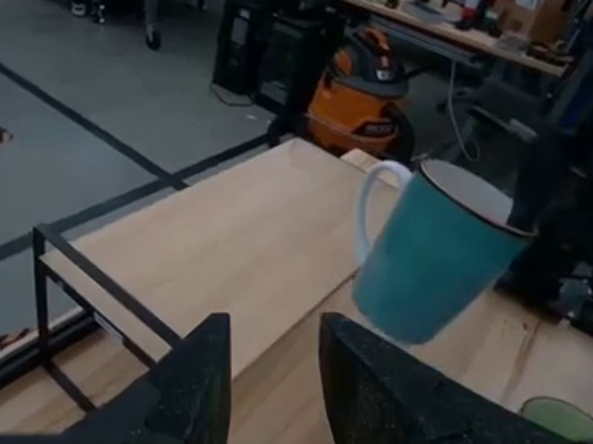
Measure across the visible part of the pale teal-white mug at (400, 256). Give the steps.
Real span ≈ 13.1 cm
Edge pixels: (355, 302), (480, 177)
Span in pixels = √((480 - 355)² + (302 - 177)²) = 177 px
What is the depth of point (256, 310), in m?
0.436
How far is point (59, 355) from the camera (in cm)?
54.1
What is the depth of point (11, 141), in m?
2.399
